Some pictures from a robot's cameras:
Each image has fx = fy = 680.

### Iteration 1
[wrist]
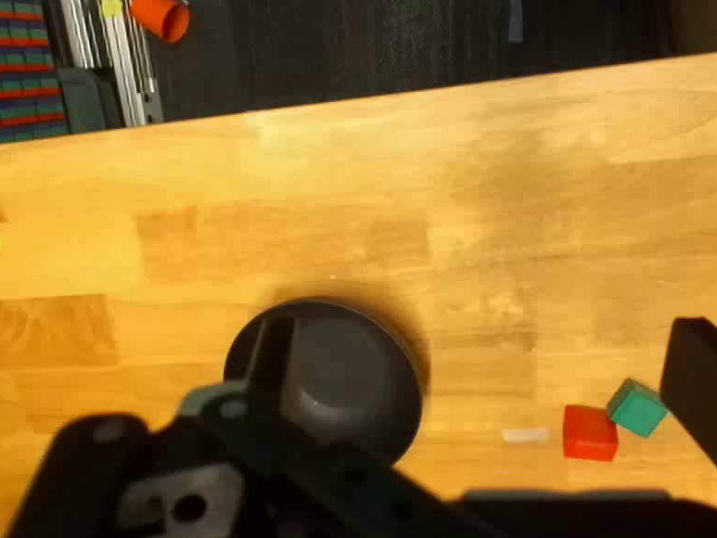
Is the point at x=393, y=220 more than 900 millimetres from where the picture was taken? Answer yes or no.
no
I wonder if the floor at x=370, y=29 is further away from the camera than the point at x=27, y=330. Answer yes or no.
yes
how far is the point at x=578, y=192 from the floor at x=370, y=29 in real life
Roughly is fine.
roughly 984 millimetres
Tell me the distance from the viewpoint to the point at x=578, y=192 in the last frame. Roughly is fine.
roughly 540 millimetres

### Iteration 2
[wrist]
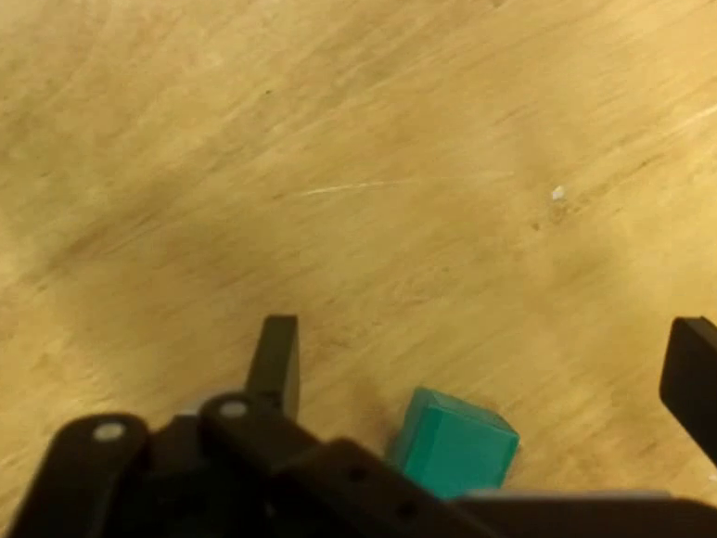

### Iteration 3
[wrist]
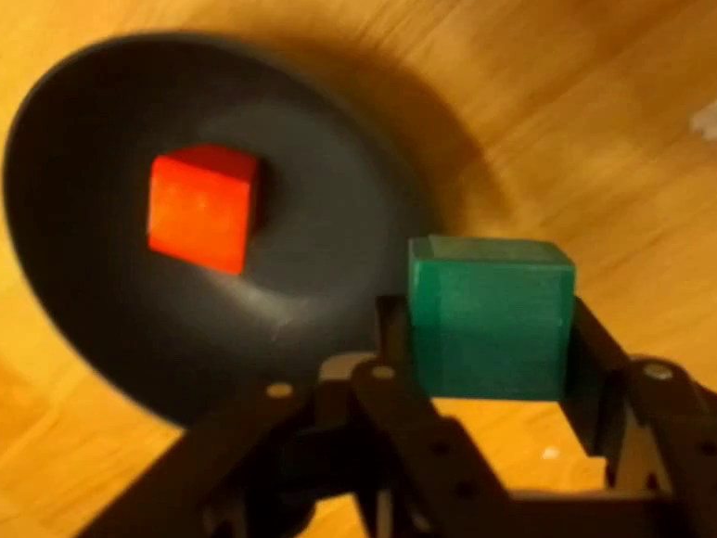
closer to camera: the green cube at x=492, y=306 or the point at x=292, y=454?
the point at x=292, y=454

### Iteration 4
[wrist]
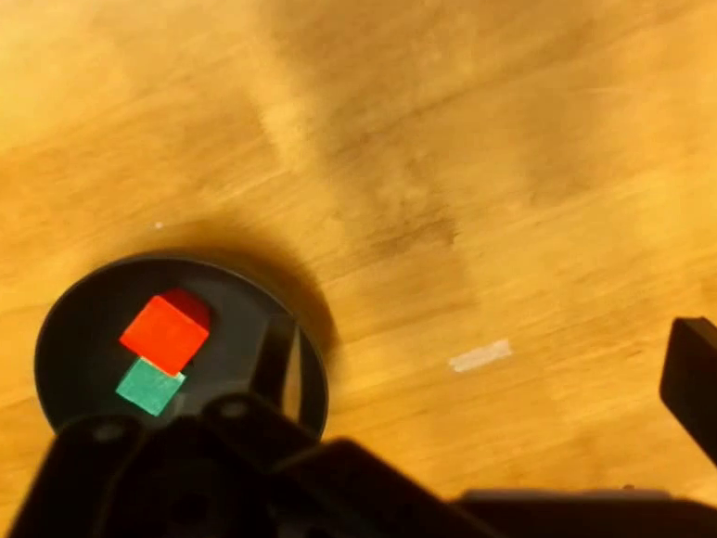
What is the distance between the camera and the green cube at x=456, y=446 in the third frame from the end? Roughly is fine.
roughly 224 millimetres
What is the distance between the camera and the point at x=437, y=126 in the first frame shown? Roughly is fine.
roughly 553 millimetres
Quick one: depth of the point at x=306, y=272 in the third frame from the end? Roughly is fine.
roughly 249 millimetres
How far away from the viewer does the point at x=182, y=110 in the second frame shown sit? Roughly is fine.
roughly 243 millimetres
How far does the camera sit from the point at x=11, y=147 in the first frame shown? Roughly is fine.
roughly 655 millimetres
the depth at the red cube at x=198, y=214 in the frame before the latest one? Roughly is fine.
roughly 292 millimetres
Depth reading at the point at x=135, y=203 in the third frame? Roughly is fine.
roughly 308 millimetres
